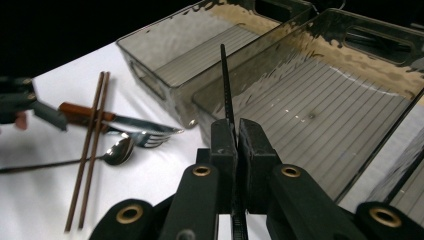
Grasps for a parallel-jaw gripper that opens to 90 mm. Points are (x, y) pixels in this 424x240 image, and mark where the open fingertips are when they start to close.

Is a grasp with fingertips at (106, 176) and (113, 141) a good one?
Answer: No

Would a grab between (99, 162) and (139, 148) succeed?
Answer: No

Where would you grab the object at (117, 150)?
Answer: [[119, 175], [121, 137]]

